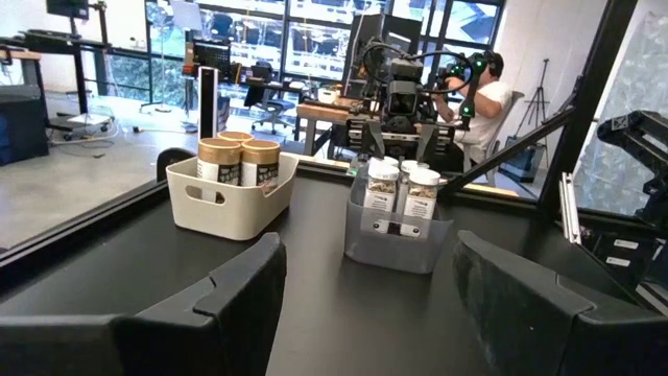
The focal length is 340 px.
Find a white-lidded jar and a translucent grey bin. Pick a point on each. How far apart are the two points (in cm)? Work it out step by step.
White-lidded jar: pixel (423, 184), depth ~ 47.2 cm
Translucent grey bin: pixel (395, 240), depth ~ 43.6 cm
Offset across the image ~ 8.6 cm
Depth offset = 47.2 - 43.6 = 3.6 cm
Total distance = sqrt(offset across the image**2 + depth offset**2) = sqrt(8.6**2 + 3.6**2) = 9.3 cm
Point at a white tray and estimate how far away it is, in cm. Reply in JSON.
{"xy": [235, 219], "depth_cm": 45.3}
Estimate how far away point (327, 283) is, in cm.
38.6
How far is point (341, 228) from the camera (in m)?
0.521
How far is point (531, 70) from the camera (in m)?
3.661
